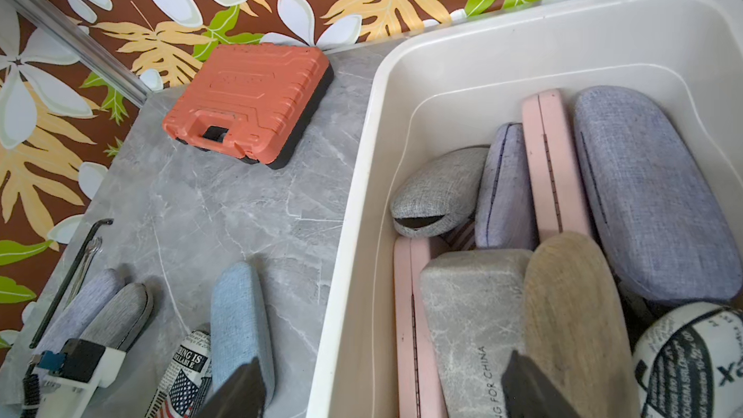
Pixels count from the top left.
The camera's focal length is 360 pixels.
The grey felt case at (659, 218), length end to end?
14.9 centimetres
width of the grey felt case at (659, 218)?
7.2 centimetres
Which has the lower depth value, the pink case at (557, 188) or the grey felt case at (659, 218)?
the grey felt case
